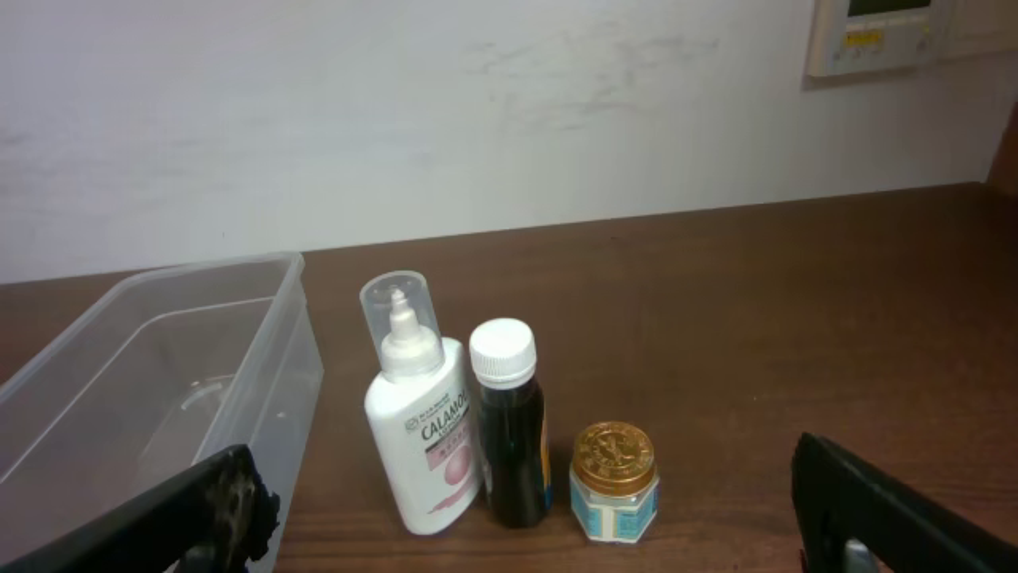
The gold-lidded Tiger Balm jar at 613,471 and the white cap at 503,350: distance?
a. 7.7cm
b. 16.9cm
a.
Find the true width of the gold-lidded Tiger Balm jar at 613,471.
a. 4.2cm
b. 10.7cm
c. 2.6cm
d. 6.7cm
a.
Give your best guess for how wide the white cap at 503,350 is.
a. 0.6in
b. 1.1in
b.
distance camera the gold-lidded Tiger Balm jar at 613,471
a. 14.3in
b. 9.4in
b.
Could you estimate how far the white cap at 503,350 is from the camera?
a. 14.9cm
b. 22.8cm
b.
